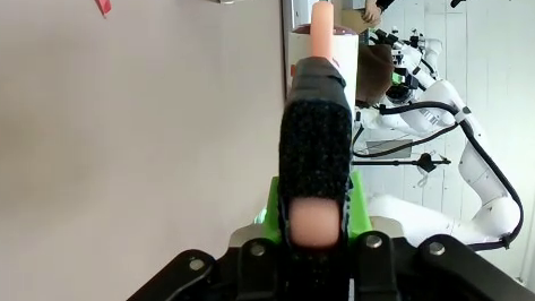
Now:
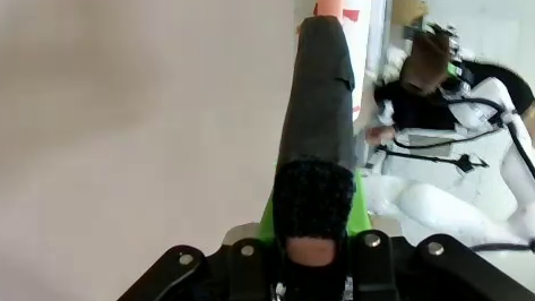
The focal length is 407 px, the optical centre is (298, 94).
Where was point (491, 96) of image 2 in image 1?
[440, 98]
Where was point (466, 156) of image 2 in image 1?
[427, 155]
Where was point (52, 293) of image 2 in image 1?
out of view
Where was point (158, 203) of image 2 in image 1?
[86, 278]
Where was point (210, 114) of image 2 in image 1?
[130, 177]
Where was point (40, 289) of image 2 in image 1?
out of view
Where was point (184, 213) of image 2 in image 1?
[118, 282]
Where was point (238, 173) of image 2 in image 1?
[173, 229]
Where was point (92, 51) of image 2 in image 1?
out of view
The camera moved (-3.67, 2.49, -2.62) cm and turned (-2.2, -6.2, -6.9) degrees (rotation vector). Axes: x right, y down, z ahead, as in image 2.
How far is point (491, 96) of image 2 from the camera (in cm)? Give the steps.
In image 1: (440, 98)
Lens distortion: too large to triangulate
Depth: about 122.0 cm
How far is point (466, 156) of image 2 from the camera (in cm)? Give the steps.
In image 1: (427, 155)
Lens distortion: too large to triangulate
Depth: about 273.1 cm
